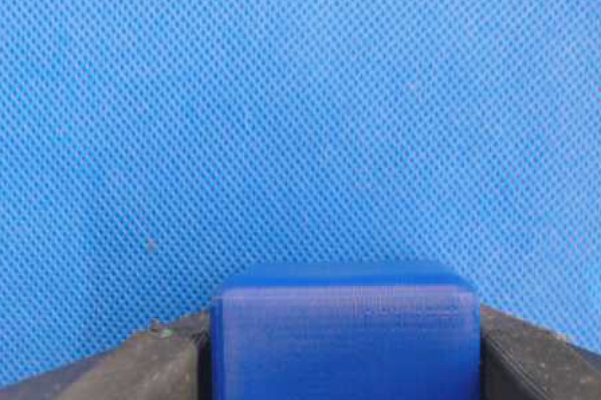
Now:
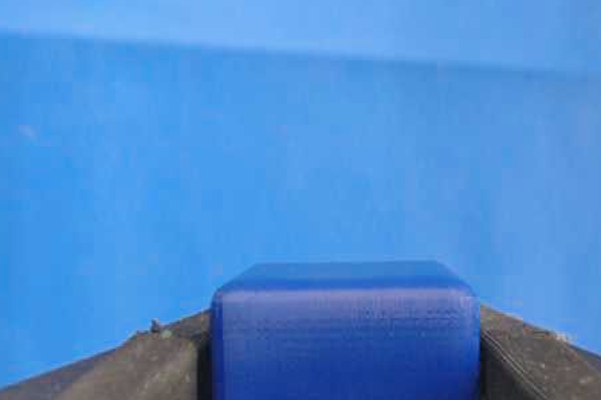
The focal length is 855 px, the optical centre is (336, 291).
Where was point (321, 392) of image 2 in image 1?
moved
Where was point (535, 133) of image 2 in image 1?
out of view
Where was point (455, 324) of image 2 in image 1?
moved
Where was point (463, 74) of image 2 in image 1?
out of view
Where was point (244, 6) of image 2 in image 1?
out of view
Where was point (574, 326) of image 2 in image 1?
out of view
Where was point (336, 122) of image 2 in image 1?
out of view
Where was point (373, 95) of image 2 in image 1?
out of view
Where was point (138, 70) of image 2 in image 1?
out of view
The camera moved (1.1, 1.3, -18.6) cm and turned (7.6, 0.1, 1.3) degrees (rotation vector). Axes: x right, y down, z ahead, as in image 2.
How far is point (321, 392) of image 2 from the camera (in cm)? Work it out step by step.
Same point in image 1: it moved, so can't triangulate
Depth by eye ≈ 12.9 cm
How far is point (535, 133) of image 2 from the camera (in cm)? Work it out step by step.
Same point in image 1: out of view, so can't triangulate
Depth by eye ≈ 35.6 cm
